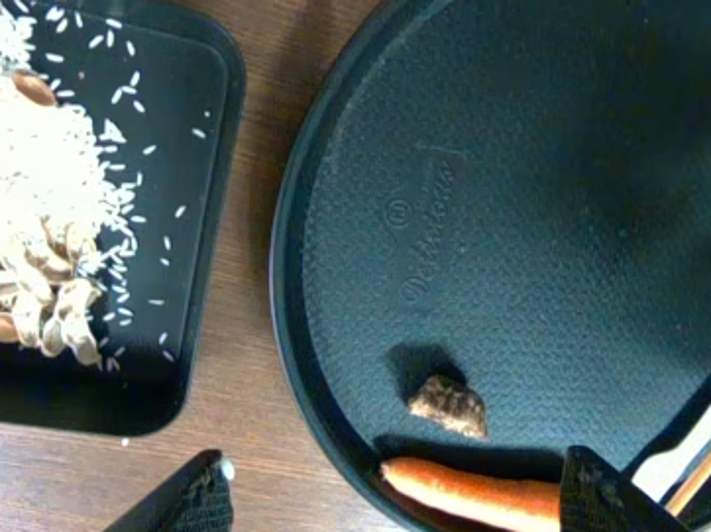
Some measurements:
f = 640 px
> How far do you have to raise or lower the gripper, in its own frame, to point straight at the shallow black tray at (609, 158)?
Down: 0.028 meters
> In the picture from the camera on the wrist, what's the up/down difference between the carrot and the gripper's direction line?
Down: 0.202 meters
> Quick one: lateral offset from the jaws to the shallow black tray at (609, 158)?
Right: 0.109 meters
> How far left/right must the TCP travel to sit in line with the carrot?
Right: 0.058 meters
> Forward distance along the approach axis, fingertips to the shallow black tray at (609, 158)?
0.250 meters
